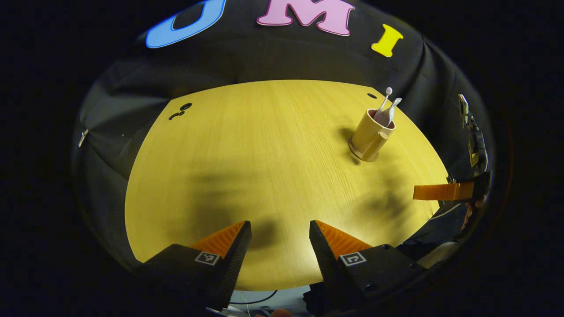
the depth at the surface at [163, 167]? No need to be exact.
26 centimetres
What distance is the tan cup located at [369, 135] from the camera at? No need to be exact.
26 centimetres
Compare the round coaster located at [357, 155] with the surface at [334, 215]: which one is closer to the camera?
the surface at [334, 215]
